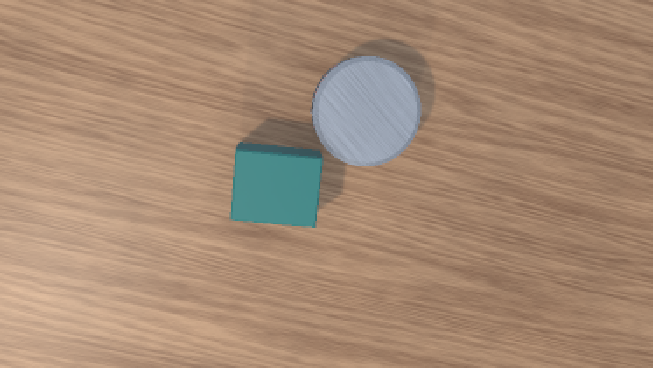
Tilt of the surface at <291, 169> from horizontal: 0 deg
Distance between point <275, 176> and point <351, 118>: 0.073 m
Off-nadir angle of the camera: 12 deg
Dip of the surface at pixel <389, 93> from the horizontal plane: 0 deg
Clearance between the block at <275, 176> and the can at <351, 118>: 0.006 m
